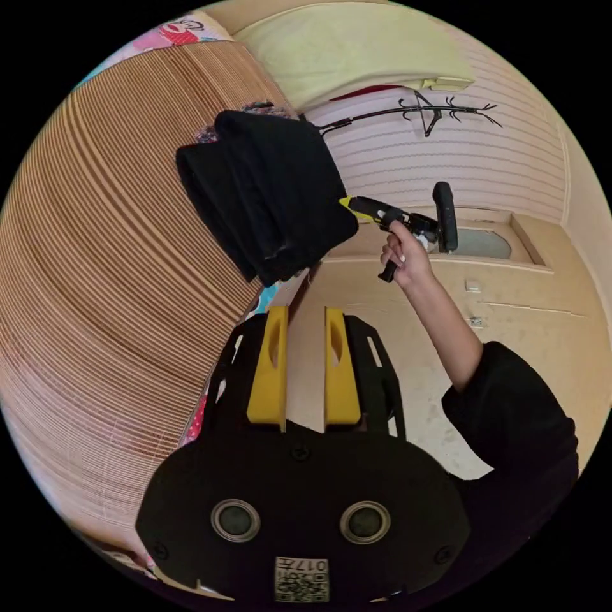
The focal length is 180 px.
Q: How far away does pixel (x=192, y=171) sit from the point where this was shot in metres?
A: Approximately 0.235 m.
